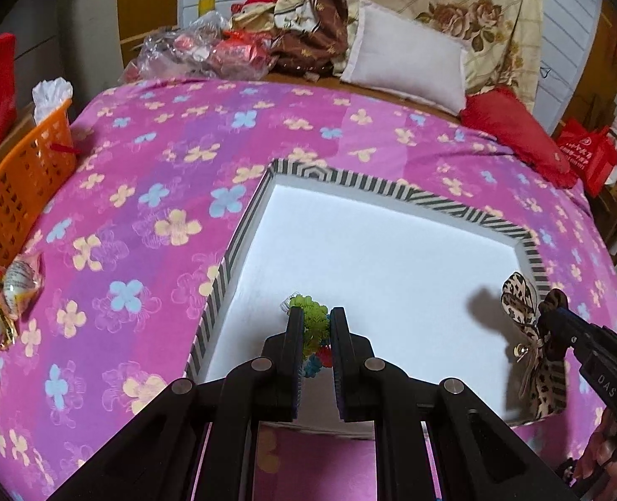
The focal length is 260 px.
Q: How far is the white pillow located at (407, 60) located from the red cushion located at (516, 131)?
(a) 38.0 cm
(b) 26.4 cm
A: (a)
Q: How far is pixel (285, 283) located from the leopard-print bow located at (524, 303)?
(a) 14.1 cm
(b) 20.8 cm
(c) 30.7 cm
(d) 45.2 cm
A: (b)
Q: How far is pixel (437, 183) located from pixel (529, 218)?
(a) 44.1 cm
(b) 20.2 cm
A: (b)
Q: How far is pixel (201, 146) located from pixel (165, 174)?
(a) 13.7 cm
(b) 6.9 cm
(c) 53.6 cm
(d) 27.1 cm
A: (b)
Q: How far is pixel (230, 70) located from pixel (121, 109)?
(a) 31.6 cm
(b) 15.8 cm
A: (a)
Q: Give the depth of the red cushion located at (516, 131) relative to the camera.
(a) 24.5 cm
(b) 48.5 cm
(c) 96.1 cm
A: (b)
